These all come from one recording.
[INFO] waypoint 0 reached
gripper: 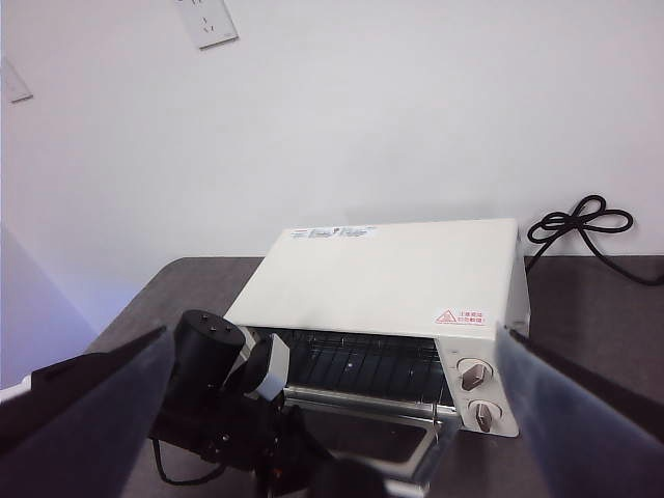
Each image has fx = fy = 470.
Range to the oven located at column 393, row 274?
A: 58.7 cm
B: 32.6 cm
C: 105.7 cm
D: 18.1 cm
A
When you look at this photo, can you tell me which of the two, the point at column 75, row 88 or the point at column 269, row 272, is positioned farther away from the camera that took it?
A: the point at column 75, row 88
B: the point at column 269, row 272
A
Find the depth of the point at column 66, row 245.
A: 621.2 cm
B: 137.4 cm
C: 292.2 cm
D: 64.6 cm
B
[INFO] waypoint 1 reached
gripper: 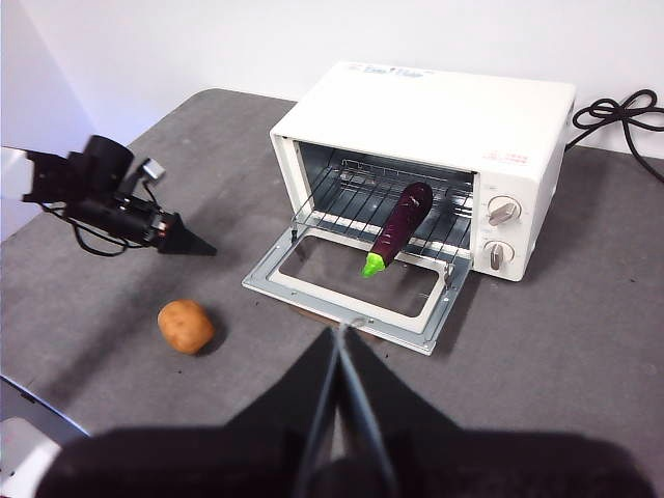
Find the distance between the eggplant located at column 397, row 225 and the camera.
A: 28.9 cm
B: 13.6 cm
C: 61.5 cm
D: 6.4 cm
C
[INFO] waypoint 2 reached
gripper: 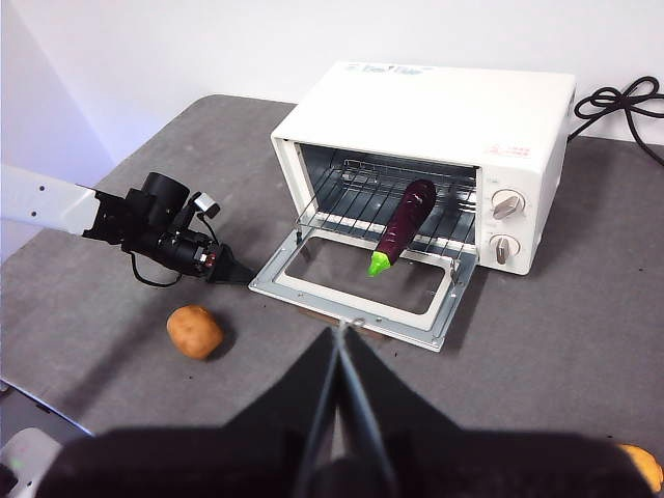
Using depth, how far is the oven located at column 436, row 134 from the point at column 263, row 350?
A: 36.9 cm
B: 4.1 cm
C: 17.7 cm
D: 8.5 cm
A
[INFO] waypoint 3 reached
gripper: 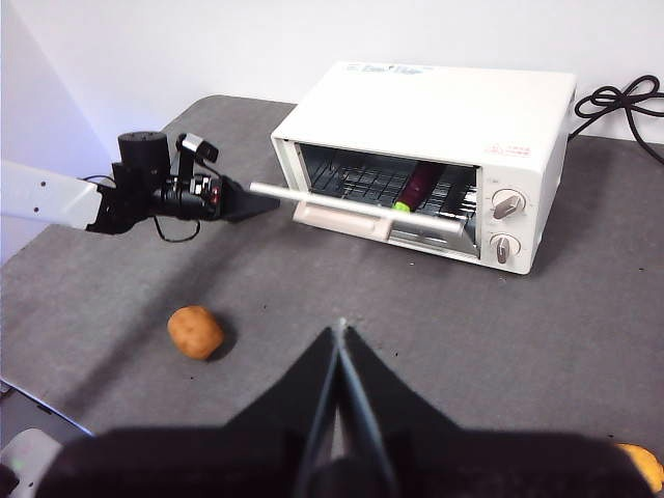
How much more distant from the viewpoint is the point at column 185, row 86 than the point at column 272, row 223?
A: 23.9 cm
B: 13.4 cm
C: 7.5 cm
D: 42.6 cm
D
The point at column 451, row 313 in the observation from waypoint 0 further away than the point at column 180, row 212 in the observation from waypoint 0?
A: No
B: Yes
A
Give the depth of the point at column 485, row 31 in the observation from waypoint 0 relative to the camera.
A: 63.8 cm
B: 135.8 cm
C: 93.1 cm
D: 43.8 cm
A
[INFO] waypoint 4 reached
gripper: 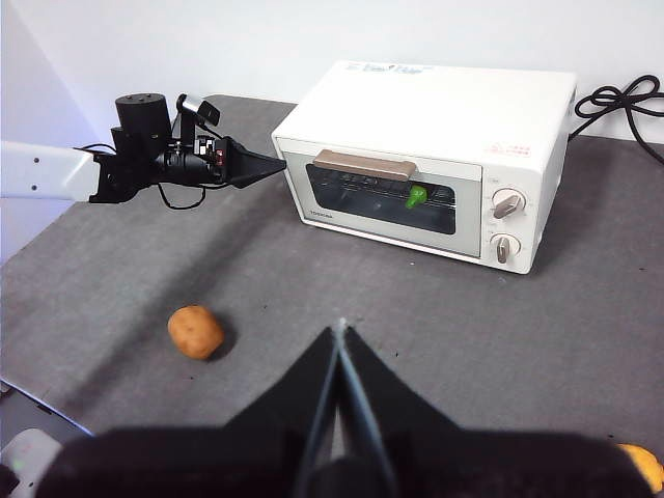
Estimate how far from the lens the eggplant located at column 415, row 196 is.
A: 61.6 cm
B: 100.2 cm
A
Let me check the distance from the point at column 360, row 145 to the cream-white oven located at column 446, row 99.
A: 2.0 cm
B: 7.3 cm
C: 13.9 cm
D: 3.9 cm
C
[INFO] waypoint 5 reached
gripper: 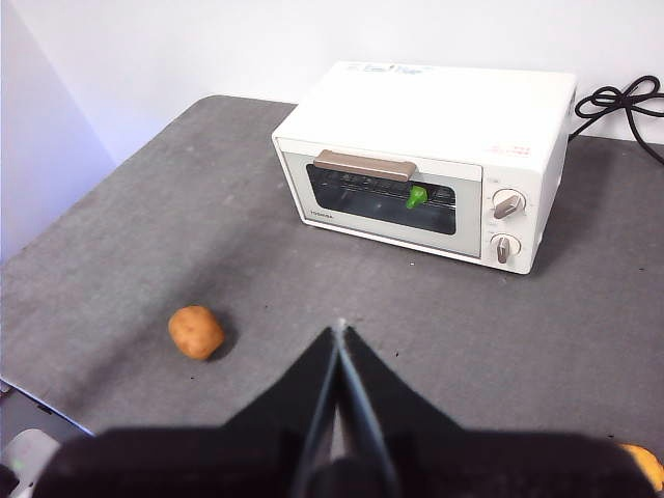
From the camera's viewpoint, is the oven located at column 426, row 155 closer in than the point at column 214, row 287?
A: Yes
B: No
A
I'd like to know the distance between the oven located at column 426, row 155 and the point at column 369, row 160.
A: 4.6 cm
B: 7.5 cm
B
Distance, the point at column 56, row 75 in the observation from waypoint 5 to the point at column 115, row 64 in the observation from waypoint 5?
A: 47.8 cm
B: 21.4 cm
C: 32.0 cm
C
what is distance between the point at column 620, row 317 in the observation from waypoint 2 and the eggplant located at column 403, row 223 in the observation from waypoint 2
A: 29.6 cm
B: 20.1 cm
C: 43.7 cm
A
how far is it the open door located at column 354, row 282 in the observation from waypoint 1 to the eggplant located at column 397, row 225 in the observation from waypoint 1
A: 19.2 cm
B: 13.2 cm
B
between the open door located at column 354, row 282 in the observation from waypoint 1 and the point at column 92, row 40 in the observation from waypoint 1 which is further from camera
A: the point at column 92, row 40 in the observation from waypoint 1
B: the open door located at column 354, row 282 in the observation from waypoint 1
A
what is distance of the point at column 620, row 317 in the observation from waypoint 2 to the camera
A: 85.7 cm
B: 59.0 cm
B
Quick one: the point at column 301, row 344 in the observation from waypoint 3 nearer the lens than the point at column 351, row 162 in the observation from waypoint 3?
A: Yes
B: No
A
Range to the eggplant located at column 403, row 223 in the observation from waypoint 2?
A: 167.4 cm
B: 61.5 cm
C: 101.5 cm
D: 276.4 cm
B
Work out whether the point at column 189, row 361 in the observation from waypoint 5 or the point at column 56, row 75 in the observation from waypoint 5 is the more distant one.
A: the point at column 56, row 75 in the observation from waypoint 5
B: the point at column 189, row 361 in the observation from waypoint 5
A
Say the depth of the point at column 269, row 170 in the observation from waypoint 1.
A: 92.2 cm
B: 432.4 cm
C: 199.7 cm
A
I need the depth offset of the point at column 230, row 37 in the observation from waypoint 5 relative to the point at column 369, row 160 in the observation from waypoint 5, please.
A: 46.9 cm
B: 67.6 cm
A
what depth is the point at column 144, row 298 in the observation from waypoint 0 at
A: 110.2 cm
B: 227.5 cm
A
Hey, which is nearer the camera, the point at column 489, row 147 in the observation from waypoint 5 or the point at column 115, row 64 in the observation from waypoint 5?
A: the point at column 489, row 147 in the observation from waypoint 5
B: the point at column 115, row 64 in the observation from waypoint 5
A
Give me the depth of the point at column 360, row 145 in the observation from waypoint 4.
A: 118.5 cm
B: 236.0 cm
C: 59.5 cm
C
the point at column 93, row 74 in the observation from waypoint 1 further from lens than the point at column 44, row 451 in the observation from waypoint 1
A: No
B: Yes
B
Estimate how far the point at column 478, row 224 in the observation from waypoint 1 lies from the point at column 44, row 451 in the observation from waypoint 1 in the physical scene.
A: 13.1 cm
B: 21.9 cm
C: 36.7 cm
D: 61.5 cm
D
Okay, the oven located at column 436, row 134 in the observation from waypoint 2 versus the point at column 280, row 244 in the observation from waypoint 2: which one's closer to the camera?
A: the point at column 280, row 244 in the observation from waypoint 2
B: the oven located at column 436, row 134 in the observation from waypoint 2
B
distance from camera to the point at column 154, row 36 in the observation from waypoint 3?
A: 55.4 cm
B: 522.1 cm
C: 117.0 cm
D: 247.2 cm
C
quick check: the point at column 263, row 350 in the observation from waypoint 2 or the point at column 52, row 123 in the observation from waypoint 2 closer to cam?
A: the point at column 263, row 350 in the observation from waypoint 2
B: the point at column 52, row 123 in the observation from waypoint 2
A
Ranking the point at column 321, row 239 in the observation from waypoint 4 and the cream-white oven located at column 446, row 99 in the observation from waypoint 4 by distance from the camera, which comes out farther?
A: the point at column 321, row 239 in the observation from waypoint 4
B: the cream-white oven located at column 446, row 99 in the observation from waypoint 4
A
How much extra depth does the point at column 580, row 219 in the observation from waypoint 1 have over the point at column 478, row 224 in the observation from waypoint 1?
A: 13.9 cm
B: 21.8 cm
A
